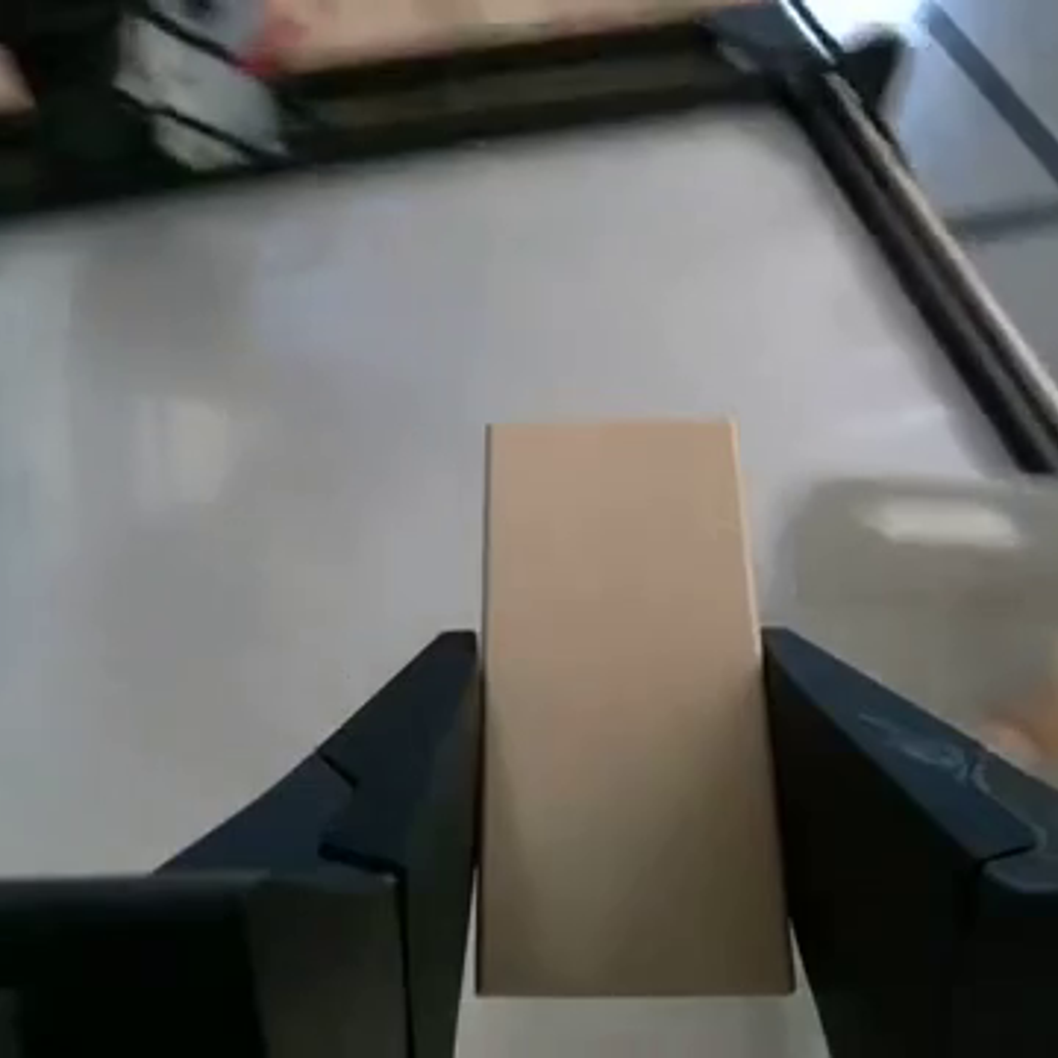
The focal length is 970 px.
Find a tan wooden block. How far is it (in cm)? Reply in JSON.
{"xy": [633, 909], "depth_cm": 8.8}
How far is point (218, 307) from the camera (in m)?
0.44
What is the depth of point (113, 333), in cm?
43.0
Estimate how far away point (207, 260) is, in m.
0.46
